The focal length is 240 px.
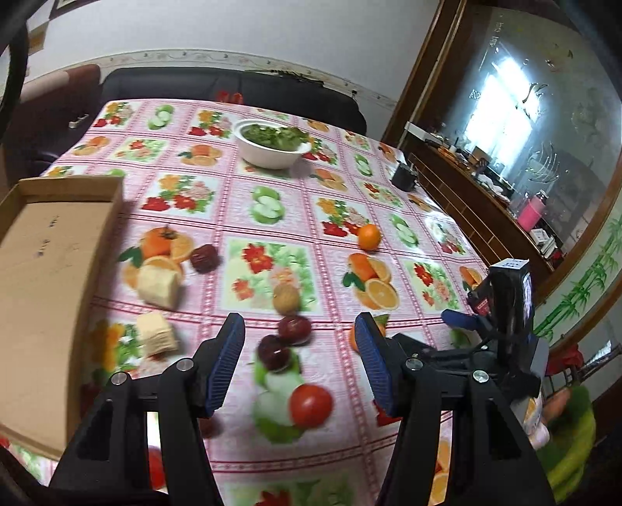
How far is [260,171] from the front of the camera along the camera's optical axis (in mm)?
395

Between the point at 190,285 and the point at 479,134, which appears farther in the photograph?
the point at 479,134

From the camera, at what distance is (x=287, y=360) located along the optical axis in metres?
0.17

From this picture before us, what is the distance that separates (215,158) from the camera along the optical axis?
1.268 ft

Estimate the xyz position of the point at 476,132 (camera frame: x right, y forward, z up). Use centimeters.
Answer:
(116.7, 109.9, 80.8)

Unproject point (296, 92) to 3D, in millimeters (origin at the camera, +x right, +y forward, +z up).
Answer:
(-19, 1274, 1040)

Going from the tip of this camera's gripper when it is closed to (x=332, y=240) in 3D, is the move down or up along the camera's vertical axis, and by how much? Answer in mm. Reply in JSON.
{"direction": "up", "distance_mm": 55}

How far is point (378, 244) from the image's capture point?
327 millimetres

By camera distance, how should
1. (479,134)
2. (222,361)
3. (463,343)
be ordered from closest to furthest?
(222,361) < (463,343) < (479,134)

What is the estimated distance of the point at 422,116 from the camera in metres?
1.21

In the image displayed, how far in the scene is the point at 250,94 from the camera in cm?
117.6

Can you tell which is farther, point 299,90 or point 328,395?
point 299,90

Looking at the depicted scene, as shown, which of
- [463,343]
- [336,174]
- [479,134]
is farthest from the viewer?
[479,134]

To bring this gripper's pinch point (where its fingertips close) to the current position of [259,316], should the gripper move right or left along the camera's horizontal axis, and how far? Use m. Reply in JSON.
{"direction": "left", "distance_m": 0.036}

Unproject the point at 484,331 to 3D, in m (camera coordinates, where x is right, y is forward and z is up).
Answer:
(0.207, 0.199, -0.085)

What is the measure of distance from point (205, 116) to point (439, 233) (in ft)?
1.86

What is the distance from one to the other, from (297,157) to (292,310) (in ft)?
0.94

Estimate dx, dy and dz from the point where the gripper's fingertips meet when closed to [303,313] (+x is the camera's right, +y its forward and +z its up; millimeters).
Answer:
(4, 96, -21)

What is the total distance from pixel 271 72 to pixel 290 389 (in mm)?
1752

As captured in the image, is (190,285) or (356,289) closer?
(190,285)

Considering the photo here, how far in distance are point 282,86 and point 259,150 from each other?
49.95 inches

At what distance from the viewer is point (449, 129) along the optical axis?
122.4cm

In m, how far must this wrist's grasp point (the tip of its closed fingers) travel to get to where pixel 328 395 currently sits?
0.07

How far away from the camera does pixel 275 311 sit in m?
0.22

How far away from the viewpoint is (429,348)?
187 mm

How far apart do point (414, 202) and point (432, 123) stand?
118.4 centimetres

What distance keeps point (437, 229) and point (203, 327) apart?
0.47 m
